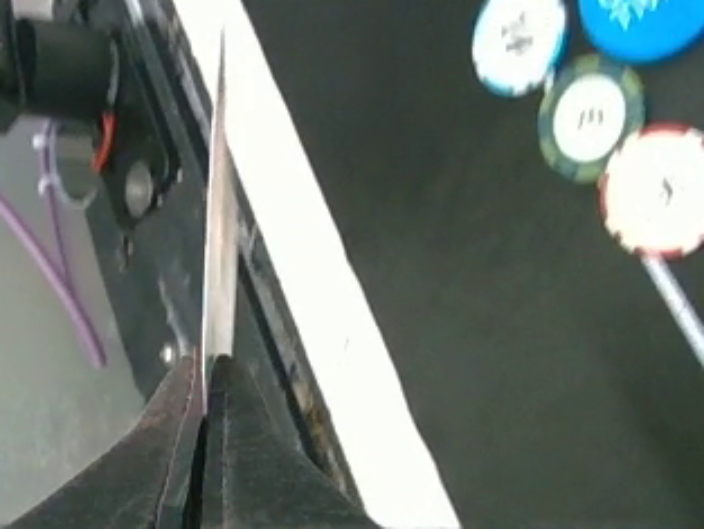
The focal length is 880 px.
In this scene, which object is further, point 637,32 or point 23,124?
point 23,124

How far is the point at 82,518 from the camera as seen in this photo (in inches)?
3.11

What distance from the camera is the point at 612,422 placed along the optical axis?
12.06 inches

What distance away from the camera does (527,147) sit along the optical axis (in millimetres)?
330

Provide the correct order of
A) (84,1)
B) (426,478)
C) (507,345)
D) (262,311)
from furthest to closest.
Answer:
(84,1) → (262,311) → (426,478) → (507,345)

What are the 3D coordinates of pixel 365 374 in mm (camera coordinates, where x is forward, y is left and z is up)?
(393, -5, -49)

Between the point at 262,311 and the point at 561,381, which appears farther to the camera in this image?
the point at 262,311

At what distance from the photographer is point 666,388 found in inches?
11.52

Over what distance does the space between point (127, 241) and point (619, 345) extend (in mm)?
333

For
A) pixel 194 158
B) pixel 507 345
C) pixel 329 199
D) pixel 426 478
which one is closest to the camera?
pixel 507 345

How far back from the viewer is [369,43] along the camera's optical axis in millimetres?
389

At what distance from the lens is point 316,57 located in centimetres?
41.4

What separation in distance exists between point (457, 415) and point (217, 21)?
0.832 feet

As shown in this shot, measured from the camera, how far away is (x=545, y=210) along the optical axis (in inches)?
12.78

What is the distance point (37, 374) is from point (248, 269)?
0.899ft

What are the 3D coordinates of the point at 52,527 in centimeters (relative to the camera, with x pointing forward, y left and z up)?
(7.7, 2.7, -2.4)

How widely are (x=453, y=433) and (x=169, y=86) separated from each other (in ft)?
0.90

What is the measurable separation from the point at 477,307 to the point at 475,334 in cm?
1.1

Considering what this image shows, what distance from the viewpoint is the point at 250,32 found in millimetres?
452

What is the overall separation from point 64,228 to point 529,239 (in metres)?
0.39

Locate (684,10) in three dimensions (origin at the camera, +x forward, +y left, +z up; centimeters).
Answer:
(28.2, -10.1, 7.8)

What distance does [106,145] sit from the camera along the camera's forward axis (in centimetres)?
54.8

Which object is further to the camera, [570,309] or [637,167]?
[570,309]
